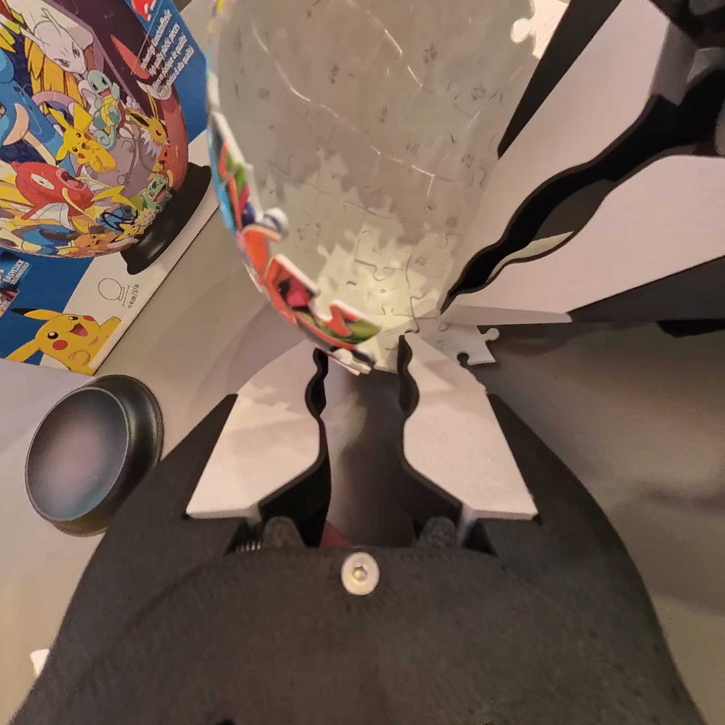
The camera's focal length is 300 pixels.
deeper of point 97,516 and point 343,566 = point 97,516
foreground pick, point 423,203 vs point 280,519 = point 280,519
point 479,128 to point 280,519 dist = 15.3cm
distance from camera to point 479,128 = 12.2cm
